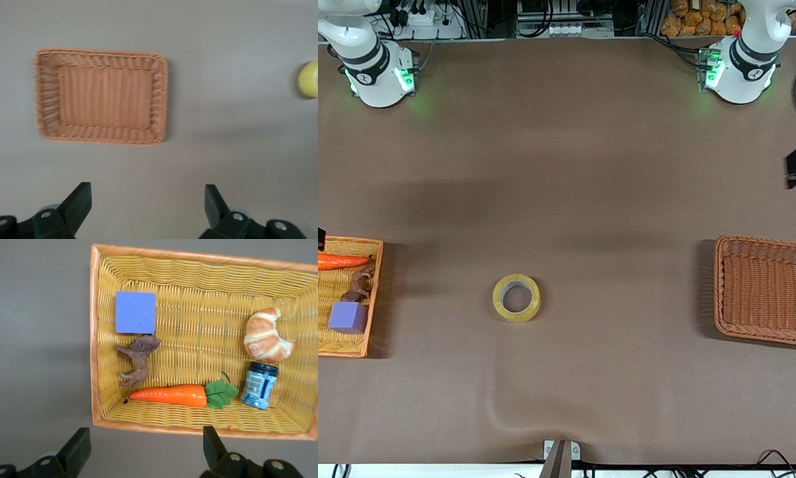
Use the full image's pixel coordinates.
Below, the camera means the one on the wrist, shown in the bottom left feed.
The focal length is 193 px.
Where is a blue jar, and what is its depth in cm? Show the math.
Position in the image: (259, 385)
Opposite edges: (253, 406), (264, 364)
Span in pixels = sqrt((264 - 253)^2 + (406 - 364)^2) = 43 px
True span ≈ 7.7 cm
Distance = focal length * true span / span in pixels = 193 * 7.7 / 43 = 34.6 cm
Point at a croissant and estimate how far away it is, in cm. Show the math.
Position in the image: (266, 336)
Opposite edges: (255, 313), (278, 362)
Span in pixels = sqrt((278 - 255)^2 + (362 - 313)^2) = 54 px
True span ≈ 9.4 cm
Distance = focal length * true span / span in pixels = 193 * 9.4 / 54 = 33.6 cm
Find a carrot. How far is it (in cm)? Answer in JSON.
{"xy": [171, 394], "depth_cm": 35.2}
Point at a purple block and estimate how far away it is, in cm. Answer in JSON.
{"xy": [134, 311], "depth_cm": 29.2}
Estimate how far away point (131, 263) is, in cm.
29.9
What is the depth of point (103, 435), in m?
0.388
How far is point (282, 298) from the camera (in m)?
0.353
